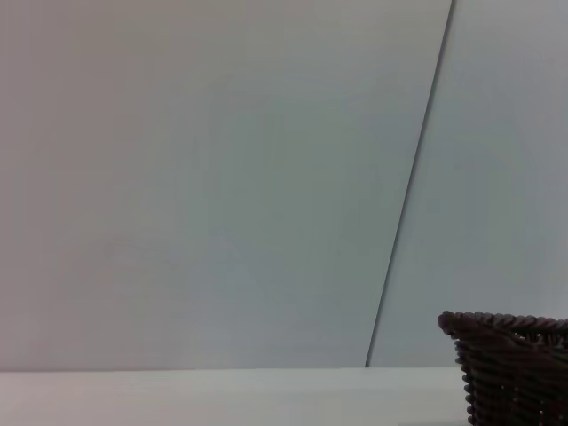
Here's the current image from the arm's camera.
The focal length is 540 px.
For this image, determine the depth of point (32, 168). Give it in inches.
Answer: 19.5
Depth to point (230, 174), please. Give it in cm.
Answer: 54.1
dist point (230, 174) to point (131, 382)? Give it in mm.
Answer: 232
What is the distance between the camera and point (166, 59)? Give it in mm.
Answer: 495
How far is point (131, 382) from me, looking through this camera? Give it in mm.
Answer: 546
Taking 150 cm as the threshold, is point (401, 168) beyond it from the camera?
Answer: Nope
